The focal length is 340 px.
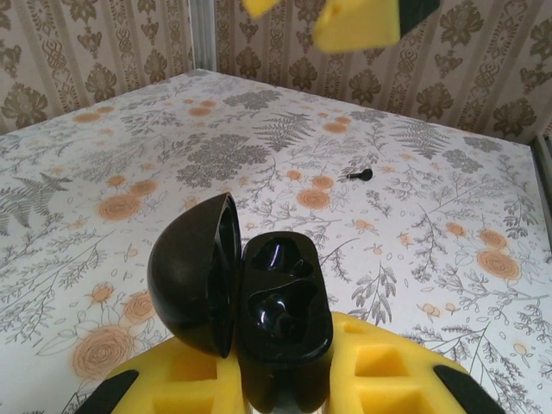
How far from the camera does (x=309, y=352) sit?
61 mm

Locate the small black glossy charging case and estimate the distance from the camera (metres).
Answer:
(280, 323), 0.072 metres

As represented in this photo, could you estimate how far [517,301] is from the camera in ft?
0.975

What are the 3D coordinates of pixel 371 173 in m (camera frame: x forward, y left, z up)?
(0.438, -0.120, 0.044)

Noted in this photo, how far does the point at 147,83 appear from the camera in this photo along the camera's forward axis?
2.328 feet

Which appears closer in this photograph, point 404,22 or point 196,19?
point 404,22

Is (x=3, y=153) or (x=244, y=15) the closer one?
(x=3, y=153)

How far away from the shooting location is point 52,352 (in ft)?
0.769

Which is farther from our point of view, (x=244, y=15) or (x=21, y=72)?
(x=244, y=15)

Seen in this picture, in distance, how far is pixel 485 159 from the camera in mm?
516

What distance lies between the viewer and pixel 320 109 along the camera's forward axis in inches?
25.12

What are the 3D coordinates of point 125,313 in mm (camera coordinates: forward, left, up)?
(263, 121, -83)

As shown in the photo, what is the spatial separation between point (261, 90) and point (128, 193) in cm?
41.4

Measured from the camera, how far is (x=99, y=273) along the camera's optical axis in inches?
11.52

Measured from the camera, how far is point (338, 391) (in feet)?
0.186

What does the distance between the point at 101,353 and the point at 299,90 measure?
0.677 metres

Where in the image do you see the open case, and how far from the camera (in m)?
(286,345), 0.063 m

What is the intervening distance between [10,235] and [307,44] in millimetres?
626

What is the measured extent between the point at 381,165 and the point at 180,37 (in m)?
0.561
